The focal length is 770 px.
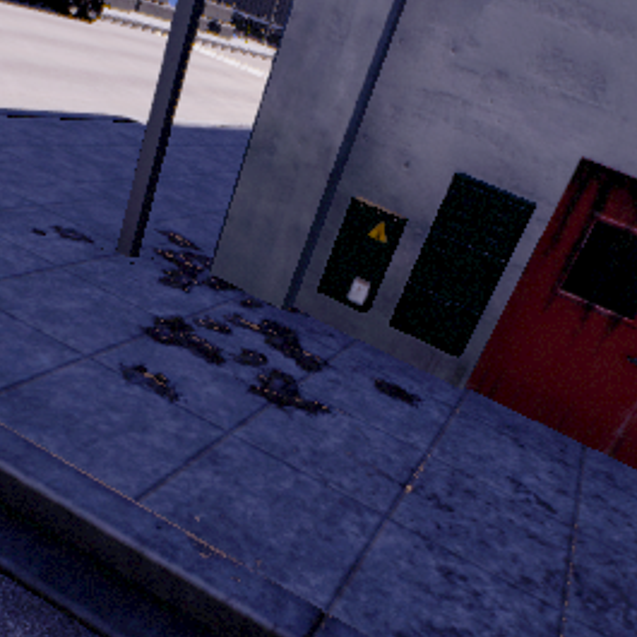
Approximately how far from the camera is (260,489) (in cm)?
486

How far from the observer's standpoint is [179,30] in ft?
24.3

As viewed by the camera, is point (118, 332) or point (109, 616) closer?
point (109, 616)

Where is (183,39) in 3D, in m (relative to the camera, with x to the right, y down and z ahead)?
(-1.27, -2.48, 7.41)

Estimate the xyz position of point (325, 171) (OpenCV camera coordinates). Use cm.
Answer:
(3, -137, 784)

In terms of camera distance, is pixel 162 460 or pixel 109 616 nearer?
pixel 109 616

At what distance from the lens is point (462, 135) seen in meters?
7.57

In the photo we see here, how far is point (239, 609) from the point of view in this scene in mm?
3732

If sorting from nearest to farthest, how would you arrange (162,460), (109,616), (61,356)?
(109,616) → (162,460) → (61,356)

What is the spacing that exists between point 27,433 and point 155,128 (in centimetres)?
405

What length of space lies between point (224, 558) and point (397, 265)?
14.9ft

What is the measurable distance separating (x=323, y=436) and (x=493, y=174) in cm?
316

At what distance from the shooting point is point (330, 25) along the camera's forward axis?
759 centimetres

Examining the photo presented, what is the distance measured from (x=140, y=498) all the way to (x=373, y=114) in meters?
4.83

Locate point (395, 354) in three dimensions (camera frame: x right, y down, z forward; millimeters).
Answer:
(774, 426, 8155)

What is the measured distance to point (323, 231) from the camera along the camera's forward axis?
26.9ft

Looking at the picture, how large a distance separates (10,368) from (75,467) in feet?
3.90

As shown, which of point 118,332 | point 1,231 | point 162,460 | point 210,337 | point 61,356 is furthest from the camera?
point 1,231

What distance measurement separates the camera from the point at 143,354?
19.9 ft

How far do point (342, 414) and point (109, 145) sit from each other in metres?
8.00

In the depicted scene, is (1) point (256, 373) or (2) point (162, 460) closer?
(2) point (162, 460)

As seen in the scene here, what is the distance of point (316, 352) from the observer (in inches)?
295

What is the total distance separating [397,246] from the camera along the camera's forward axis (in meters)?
7.95
